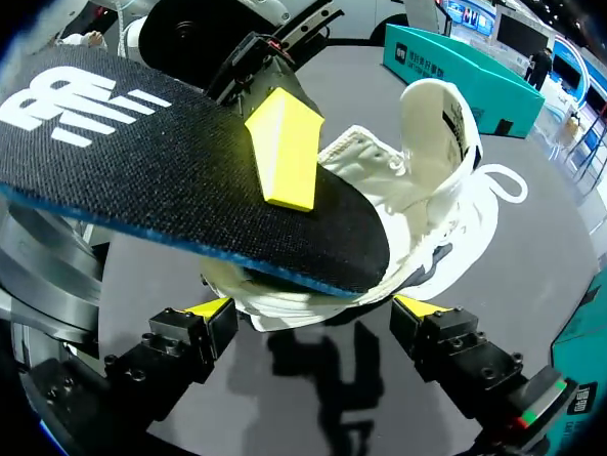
In the depth comparison of point column 293, row 112 and the shoe at column 432, row 130, the closer one is point column 293, row 112.
For point column 479, row 313 versus point column 369, row 95, closer to the camera is point column 479, row 313.
The direct distance between the shoe at column 432, row 130 and point column 268, row 149 works out to 9.9 cm.
From the viewpoint of this photo, point column 353, row 348 is 16.7 cm away.
From the lens, point column 268, row 149 is about 6.5 cm away.
Between point column 369, row 95 and point column 353, row 348, the distance is 43.7 cm.
In camera coordinates, point column 308, row 276 has a depth of 6.7 cm.
